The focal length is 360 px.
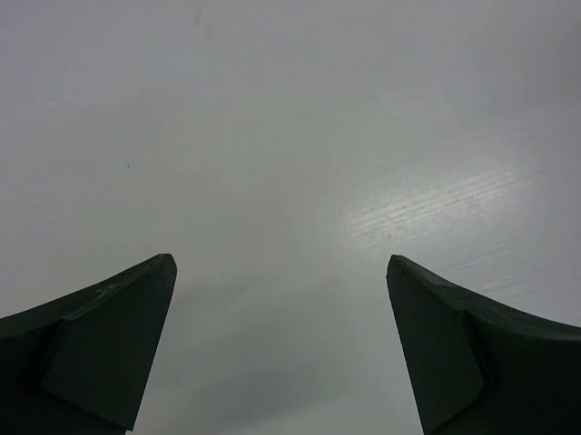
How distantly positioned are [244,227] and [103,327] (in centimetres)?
18.2

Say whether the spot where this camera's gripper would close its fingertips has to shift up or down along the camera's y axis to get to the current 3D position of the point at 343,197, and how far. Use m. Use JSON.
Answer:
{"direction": "up", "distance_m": 0.036}

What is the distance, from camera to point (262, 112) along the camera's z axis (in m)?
0.286

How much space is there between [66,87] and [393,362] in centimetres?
34.4

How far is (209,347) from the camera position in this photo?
0.265 meters

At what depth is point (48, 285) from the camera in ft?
0.909

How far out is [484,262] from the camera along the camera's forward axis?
0.261 m

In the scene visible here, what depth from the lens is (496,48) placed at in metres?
0.282

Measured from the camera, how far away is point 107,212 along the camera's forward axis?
0.282m

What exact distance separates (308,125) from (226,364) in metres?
0.194

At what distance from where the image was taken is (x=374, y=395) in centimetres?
25.4

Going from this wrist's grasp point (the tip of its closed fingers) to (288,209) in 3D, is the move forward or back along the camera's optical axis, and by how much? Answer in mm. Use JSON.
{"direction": "forward", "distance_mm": 125}

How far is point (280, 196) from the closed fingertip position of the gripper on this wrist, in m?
0.132

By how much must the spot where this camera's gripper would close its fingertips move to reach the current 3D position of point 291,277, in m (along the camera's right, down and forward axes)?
(0.005, 0.025, 0.118)

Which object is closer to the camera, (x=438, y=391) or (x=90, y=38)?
(x=438, y=391)

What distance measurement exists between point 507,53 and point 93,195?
35.1cm

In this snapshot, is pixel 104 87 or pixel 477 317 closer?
pixel 477 317

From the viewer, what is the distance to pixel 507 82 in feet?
0.912

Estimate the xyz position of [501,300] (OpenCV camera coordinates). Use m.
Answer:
(0.153, 0.057, 0.257)

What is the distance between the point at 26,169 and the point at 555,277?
1.386 ft

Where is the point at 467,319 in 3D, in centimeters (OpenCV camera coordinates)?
(4.1, 2.3, 8.3)

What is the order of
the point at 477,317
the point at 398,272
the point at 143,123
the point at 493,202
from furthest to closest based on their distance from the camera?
the point at 143,123 → the point at 493,202 → the point at 398,272 → the point at 477,317

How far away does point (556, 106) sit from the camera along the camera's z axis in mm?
273

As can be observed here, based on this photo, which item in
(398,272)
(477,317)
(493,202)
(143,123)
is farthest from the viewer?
(143,123)

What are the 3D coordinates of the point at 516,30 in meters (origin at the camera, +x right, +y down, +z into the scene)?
(0.180, -0.155, 0.283)

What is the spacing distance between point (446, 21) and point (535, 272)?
211mm

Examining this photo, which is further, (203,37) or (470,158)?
(203,37)
